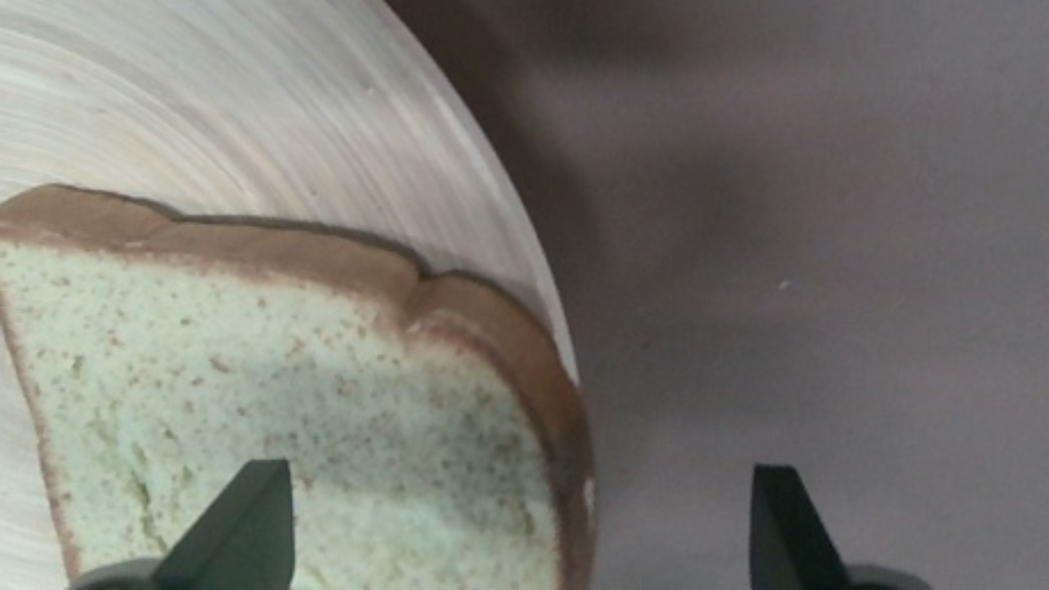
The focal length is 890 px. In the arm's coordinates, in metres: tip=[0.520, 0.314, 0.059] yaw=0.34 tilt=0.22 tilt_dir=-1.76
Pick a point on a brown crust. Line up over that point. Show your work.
Brown crust: pixel (458, 307)
Where the gripper would land: (535, 474)
Offset right in the picture ≈ -0.016 m
Offset up in the picture ≈ 0.029 m
Picture right, in the arm's axes = (cos(yaw), sin(yaw)) = (cos(0.34), sin(0.34)) = (0.943, 0.333)
Picture up, in the arm's axes = (-sin(yaw), cos(yaw)) = (-0.333, 0.943)
Move = offset right × picture right + offset up × picture up = -0.016 × (0.943, 0.333) + 0.029 × (-0.333, 0.943) = (-0.025, 0.022) m
Target = tip + move = (0.520, 0.314) + (-0.025, 0.022) = (0.495, 0.336) m
Length of the move = √((-0.025)² + 0.022²) = 0.033 m
Lined up to begin with (within 0.02 m)? 0.033 ≥ 0.02, so no
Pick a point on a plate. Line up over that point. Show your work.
Plate: pixel (87, 10)
Where the gripper would land: (535, 474)
Offset right in the picture ≈ -0.097 m
Offset up in the picture ≈ 0.084 m
Picture right, in the arm's axes = (cos(yaw), sin(yaw)) = (cos(0.34), sin(0.34)) = (0.943, 0.333)
Picture up, in the arm's axes = (-sin(yaw), cos(yaw)) = (-0.333, 0.943)
Move = offset right × picture right + offset up × picture up = -0.097 × (0.943, 0.333) + 0.084 × (-0.333, 0.943) = (-0.119, 0.047) m
Target = tip + move = (0.520, 0.314) + (-0.119, 0.047) = (0.401, 0.361) m
Length of the move = √((-0.119)² + 0.047²) = 0.128 m
Lined up to begin with (within 0.02 m)? 0.128 ≥ 0.02, so no
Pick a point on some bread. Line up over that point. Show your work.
Bread: pixel (183, 351)
Where the gripper would land: (535, 474)
Offset right in the picture ≈ -0.078 m
Offset up in the picture ≈ 0.013 m
Picture right, in the arm's axes = (cos(yaw), sin(yaw)) = (cos(0.34), sin(0.34)) = (0.943, 0.333)
Picture up, in the arm's axes = (-sin(yaw), cos(yaw)) = (-0.333, 0.943)
Move = offset right × picture right + offset up × picture up = -0.078 × (0.943, 0.333) + 0.013 × (-0.333, 0.943) = (-0.078, -0.014) m
Target = tip + move = (0.520, 0.314) + (-0.078, -0.014) = (0.442, 0.300) m
Length of the move = √((-0.078)² + (-0.014)²) = 0.079 m
Lined up to begin with (within 0.02 m)? 0.079 ≥ 0.02, so no
